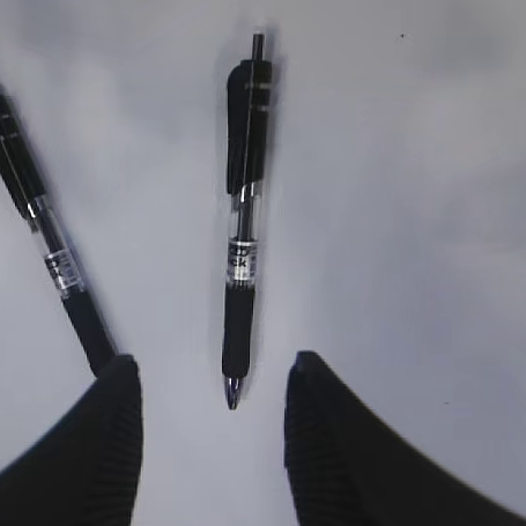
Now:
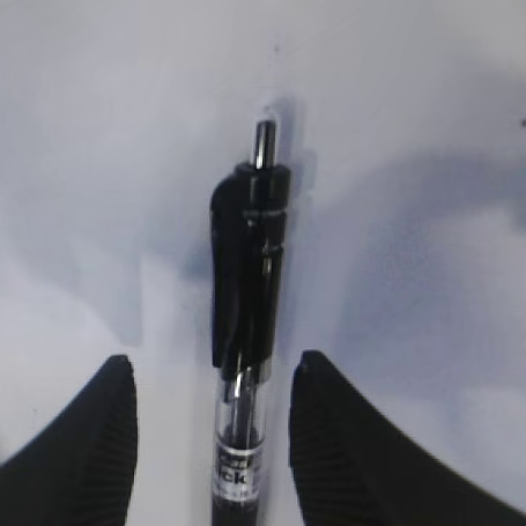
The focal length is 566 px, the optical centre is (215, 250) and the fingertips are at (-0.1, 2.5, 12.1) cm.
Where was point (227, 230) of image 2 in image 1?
[235, 97]
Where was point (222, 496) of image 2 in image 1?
[231, 277]
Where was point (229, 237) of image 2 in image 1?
[237, 102]
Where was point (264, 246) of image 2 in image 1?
[257, 105]
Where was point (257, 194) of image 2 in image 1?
[253, 74]
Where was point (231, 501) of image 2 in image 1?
[237, 280]
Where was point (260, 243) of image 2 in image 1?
[255, 102]
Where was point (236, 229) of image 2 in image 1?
[241, 96]
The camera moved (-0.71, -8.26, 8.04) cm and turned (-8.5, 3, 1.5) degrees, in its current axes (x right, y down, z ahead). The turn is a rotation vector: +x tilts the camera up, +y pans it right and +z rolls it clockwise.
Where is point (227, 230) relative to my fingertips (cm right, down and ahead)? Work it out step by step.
Same point in image 1: (235, 97)
Lens distortion: small
Corrected for the turn = (235, 97) rotated by (8.5, -3, -1.5) degrees = (200, 2)
Shift in y = 2 - 230 = -228 px
Pixels from centre = 2 - 250 = -248 px
Depth = (focal length * move down - pixels from centre * move ahead) / shift = (566 * (-8.26) - (-248) * 8.04) / (-228) = (-4675.16 - (-1993.92)) / (-228) = -2681.24 / (-228) = 11.8 cm
Right of the camera = (x - centre x) * depth / focal length = (227 - 215) * 11.8 / 566 = 0.3 cm
Down from the camera = (y - centre y) * depth / focal length = (230 - 250) * 11.8 / 566 = -0.4 cm
From the fingertips = (right, down, depth) - fingertips = (0.3, -0.4, 11.8) - (-0.1, 2.5, 12.1) = (0.4, -2.9, -0.3) cm
Between the fingers? no
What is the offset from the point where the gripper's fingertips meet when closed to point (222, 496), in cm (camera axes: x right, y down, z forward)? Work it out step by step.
Same point in image 1: (231, 277)
Lens distortion: small
Corrected for the turn = (231, 277) rotated by (8.5, -3, -1.5) degrees = (201, 193)
Shift in y = 193 - 496 = -303 px
Pixels from centre = 193 - 250 = -57 px
Depth = (focal length * move down - pixels from centre * move ahead) / shift = (566 * (-8.26) - (-57) * 8.04) / (-303) = (-4675.16 - (-458.28)) / (-303) = -4216.88 / (-303) = 13.9 cm
Right of the camera = (x - centre x) * depth / focal length = (222 - 215) * 13.9 / 566 = 0.2 cm
Down from the camera = (y - centre y) * depth / focal length = (496 - 250) * 13.9 / 566 = 6.0 cm
From the fingertips = (right, down, depth) - fingertips = (0.2, 6.0, 13.9) - (-0.1, 2.5, 12.1) = (0.3, 3.5, 1.8) cm
Between the fingers? no
